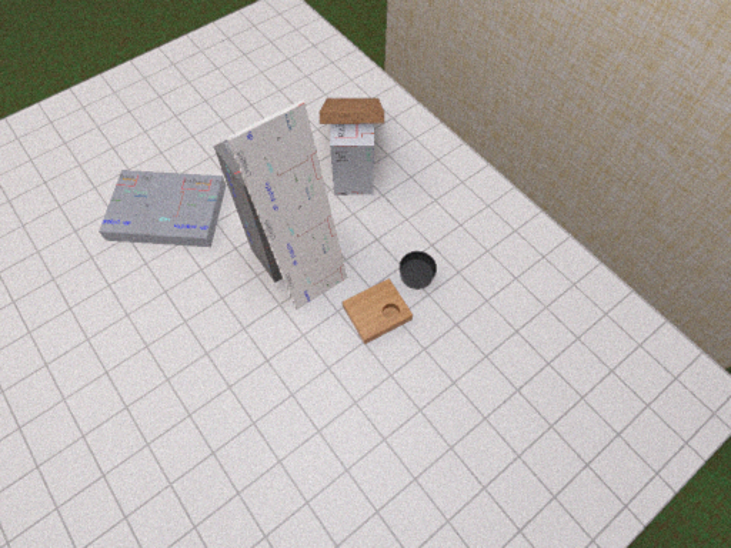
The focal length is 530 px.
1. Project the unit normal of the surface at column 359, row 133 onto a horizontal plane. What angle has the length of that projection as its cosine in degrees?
90
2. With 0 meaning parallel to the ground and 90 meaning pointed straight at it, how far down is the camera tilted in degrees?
62
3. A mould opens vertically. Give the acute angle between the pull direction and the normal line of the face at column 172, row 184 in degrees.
0
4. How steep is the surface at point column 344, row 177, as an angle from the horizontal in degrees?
90
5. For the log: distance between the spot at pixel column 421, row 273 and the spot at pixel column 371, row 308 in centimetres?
8
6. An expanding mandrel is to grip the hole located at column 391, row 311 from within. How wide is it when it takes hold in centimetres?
2
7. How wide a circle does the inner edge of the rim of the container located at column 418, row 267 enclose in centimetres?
4
